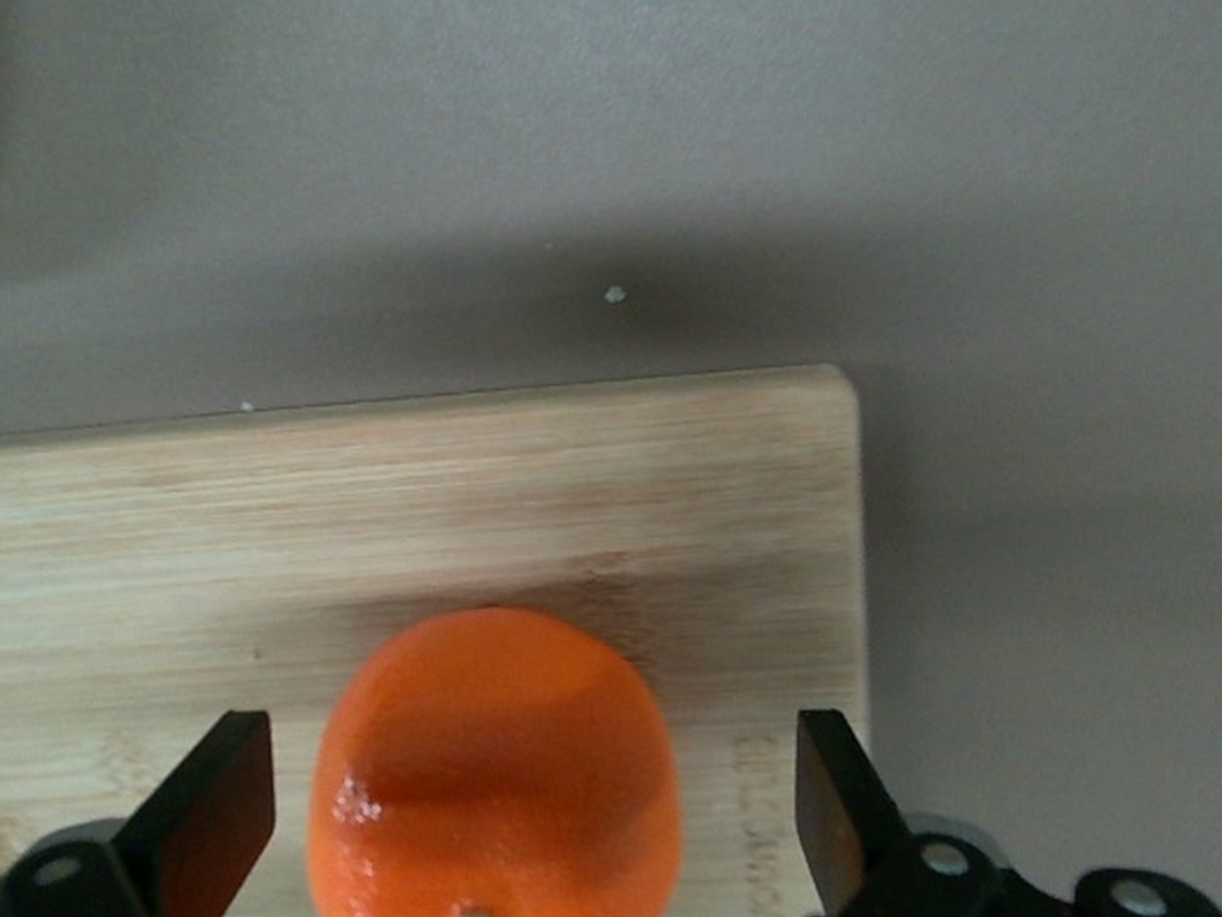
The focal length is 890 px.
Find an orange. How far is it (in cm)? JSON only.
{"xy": [497, 791], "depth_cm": 15.0}
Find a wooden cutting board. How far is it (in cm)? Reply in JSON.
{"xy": [109, 589], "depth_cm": 20.2}
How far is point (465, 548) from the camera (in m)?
0.197
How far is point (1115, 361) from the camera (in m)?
0.194
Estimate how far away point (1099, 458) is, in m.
0.200
